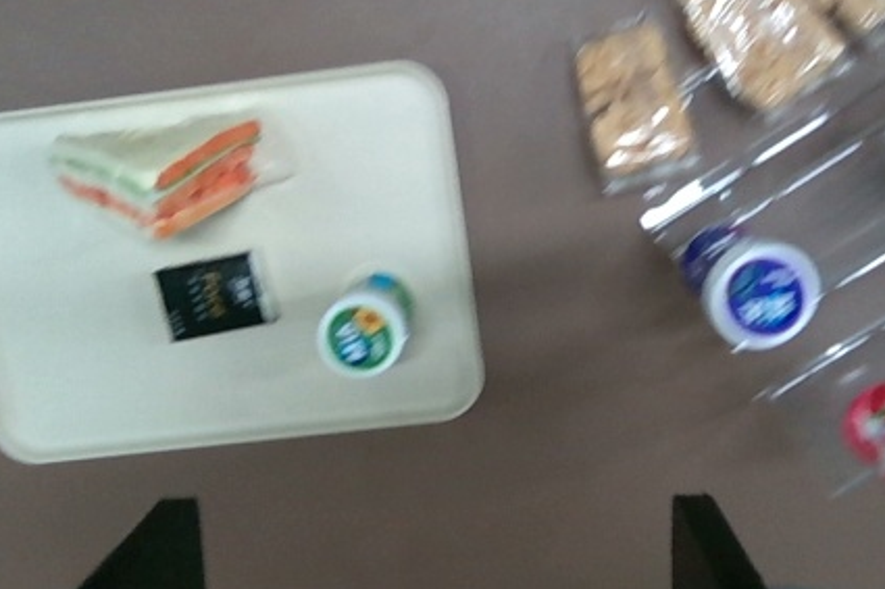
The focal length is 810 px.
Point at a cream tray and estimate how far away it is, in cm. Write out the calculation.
Pixel: (38, 352)
Opposite edges: (182, 91), (228, 441)
Apparent span = sqrt((228 - 182)^2 + (441 - 91)^2) = 353 px
Physical span ≈ 26.9 cm
Depth = focal length * physical span / apparent span = 810 * 26.9 / 353 = 61.7 cm
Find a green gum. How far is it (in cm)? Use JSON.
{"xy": [367, 331], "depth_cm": 52.1}
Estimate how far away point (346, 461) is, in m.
0.625
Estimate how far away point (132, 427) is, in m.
0.620
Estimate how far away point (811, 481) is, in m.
0.623
